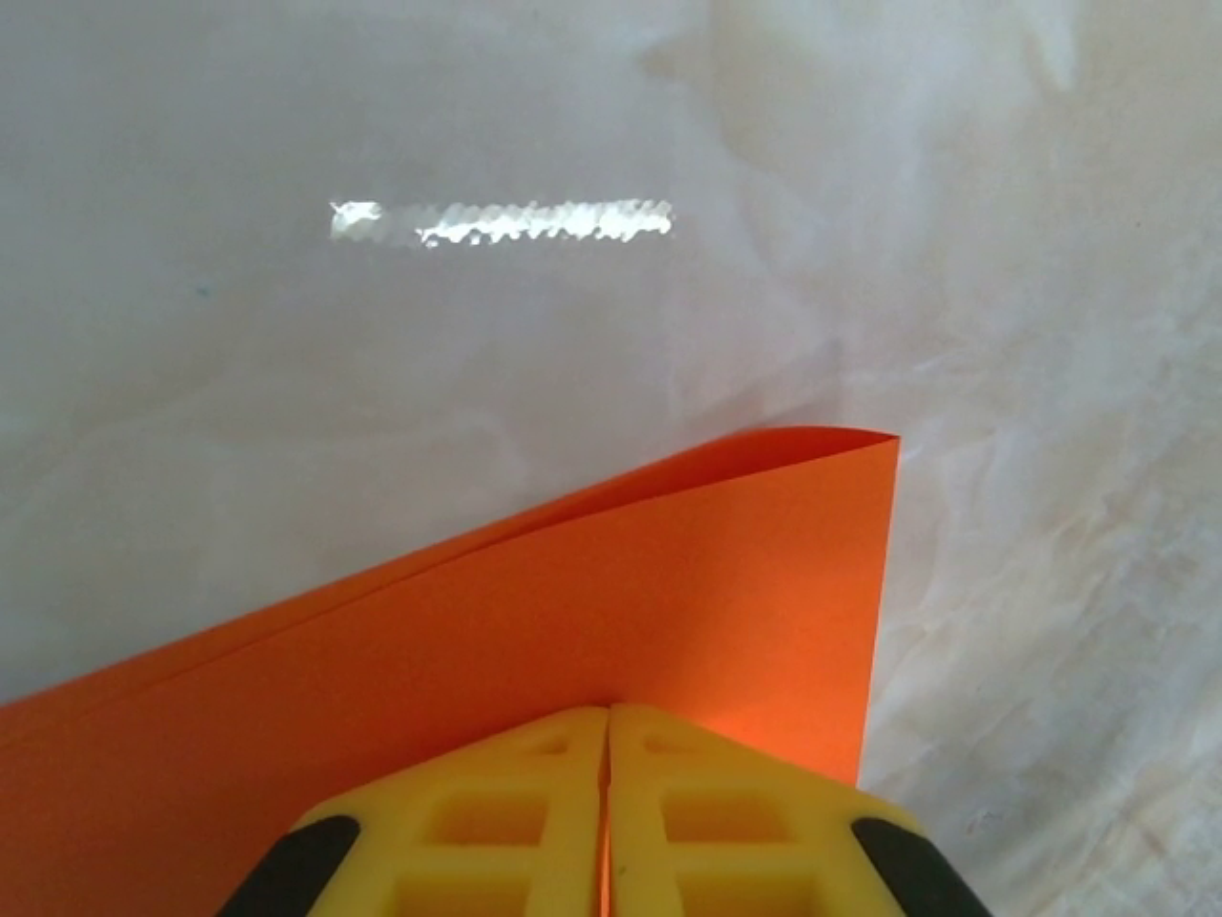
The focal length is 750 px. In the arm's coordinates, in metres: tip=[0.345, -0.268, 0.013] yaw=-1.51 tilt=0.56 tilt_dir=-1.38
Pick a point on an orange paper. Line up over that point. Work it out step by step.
Orange paper: at (707, 583)
Going straight down, the gripper lands at: (605, 739)
Error right in the image ≈ 0.011 m
Error up in the image ≈ 0.021 m
Image right, in the arm's axes = (cos(yaw), sin(yaw)) = (cos(-1.51), sin(-1.51)) = (0.061, -0.998)
Image up, in the arm's axes = (-sin(yaw), cos(yaw)) = (0.998, 0.061)
Move = error right * image right + error up * image up = 0.011 * (0.061, -0.998) + 0.021 * (0.998, 0.061) = (0.022, -0.010) m
Goal = tip + move = (0.345, -0.268) + (0.022, -0.010) = (0.367, -0.278) m
Length of the move = sqrt(0.022^2 + (-0.010)^2) = 0.024 m
Lined up already (within 0.02 m)? 0.024 >= 0.02, so no
